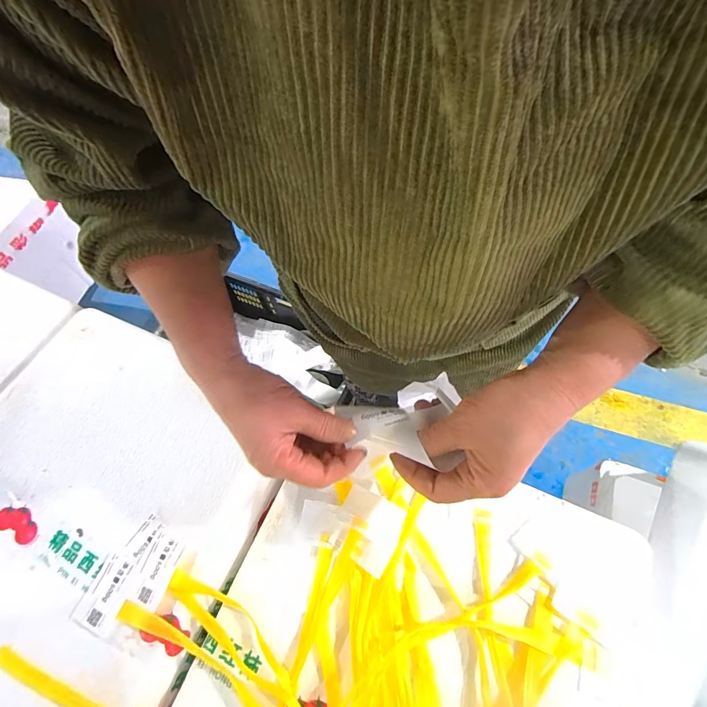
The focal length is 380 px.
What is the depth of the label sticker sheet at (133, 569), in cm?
35.8
